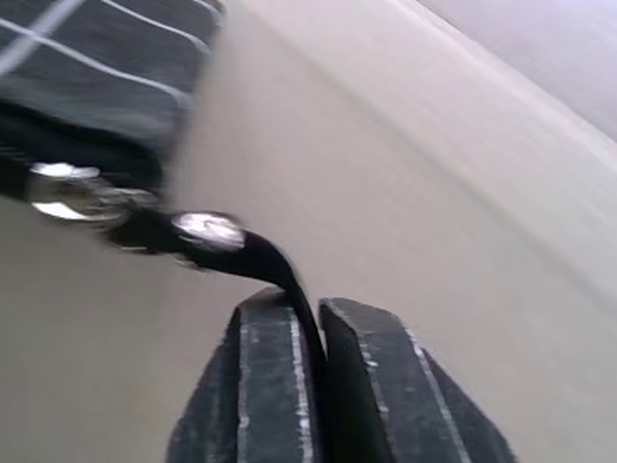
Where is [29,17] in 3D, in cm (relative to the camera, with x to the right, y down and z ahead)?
(-5.4, -4.2, 12.4)

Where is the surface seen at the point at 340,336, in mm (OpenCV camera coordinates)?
(4, 12, 78)

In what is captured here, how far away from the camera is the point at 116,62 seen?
127 mm

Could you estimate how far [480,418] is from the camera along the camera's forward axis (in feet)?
0.220

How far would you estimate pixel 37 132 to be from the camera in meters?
0.097

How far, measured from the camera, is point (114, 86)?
0.117 metres

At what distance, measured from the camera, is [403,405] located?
66mm

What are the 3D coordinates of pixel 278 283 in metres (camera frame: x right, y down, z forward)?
(-0.004, 0.007, 0.086)

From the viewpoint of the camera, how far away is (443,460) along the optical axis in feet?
0.201

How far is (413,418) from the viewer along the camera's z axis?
65mm

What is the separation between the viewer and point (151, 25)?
15.1 cm

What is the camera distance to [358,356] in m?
0.072
